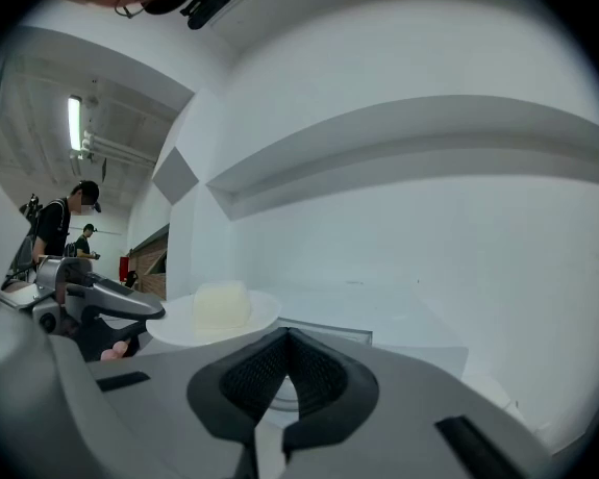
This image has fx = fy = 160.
* **lens-to-pixel (305, 392) distance:** 7.7 cm
* **pixel (314, 223) distance to camera:** 53.0 cm
* **distance camera to pixel (263, 369):** 7.2 cm
* **pixel (365, 203) distance to camera:** 45.6 cm
* **closer to camera (pixel (167, 174) vs pixel (400, 162)):** pixel (400, 162)
* **pixel (305, 392) ↔ pixel (365, 203) distance:** 47.4 cm
* **pixel (263, 369) to pixel (167, 174) straight line:** 99.0 cm
